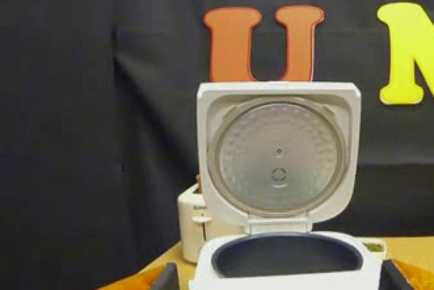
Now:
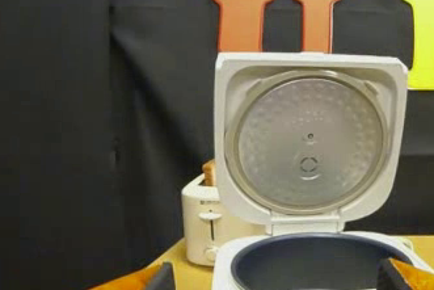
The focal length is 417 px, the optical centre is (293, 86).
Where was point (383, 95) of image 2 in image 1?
[340, 116]
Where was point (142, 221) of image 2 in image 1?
[145, 225]
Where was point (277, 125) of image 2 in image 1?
[250, 143]
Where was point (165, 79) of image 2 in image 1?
[162, 99]
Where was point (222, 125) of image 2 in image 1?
[204, 144]
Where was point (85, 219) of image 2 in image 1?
[93, 226]
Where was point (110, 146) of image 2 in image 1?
[115, 159]
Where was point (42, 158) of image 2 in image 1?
[53, 170]
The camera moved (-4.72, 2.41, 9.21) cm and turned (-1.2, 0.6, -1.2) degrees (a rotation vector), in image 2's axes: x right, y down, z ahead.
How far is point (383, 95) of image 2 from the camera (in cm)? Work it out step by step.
In image 1: (340, 116)
Lens distortion: too large to triangulate
Depth by eye: about 48.3 cm
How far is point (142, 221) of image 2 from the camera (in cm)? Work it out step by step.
In image 1: (145, 225)
Lens distortion: too large to triangulate
Depth by eye: about 99.3 cm
